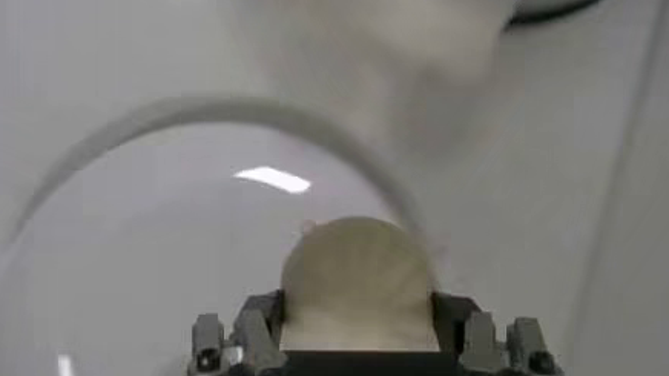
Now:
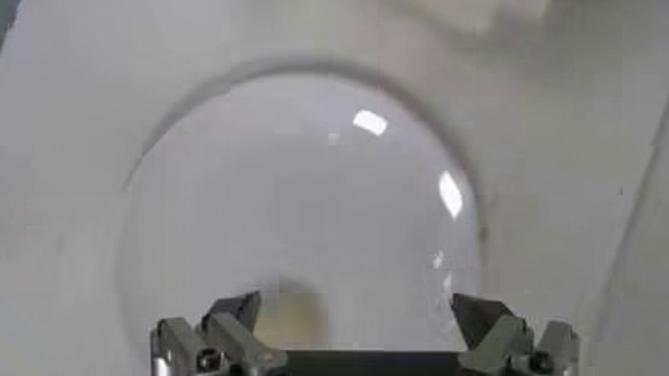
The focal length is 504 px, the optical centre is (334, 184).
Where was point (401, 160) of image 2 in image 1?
[330, 215]
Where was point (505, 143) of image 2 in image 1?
[448, 183]
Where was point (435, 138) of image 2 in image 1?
[368, 184]
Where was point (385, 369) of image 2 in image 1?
on the gripper
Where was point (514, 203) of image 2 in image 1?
[462, 249]
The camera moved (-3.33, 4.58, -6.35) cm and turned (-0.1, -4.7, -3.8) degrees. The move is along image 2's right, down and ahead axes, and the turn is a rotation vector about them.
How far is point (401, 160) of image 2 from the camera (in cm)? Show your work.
Match in image 1: (330, 215)
Lens distortion: small
With the camera's turn undone = (330, 215) rotated by (0.1, 4.7, 3.8) degrees = (369, 215)
Parallax in y = 215 − 160 = 55 px
Pixels from centre = 215 − 184 = 31 px
Depth = (focal length × move down − pixels from centre × move ahead) ÷ parallax = (504 × 4.58 − 31 × (-6.35)) ÷ 55 = (2308.32 − (-196.85)) ÷ 55 = 2505.17 ÷ 55 = 45.5 cm
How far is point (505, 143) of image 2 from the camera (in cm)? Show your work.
Match in image 1: (448, 183)
Lens distortion: small
With the camera's turn undone = (448, 183) rotated by (0.1, 4.7, 3.8) degrees = (492, 191)
Parallax in y = 191 − 143 = 48 px
Pixels from centre = 191 − 184 = 7 px
Depth = (focal length × move down − pixels from centre × move ahead) ÷ parallax = (504 × 4.58 − 7 × (-6.35)) ÷ 48 = (2308.32 − (-44.45)) ÷ 48 = 2352.77 ÷ 48 = 49.0 cm
